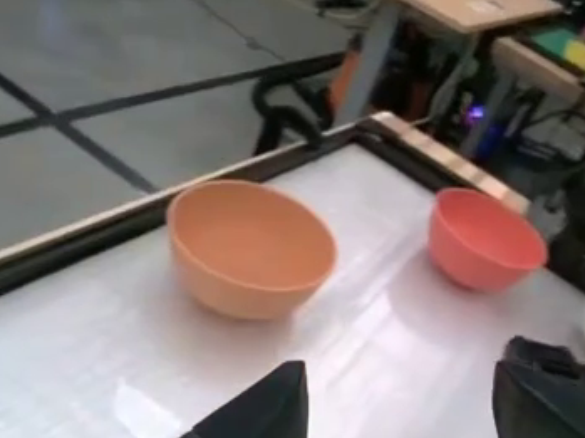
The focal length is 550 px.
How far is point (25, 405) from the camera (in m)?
0.369
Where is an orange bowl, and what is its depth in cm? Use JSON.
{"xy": [252, 247], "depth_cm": 54.6}
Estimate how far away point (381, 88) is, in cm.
257.6
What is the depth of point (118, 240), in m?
0.512
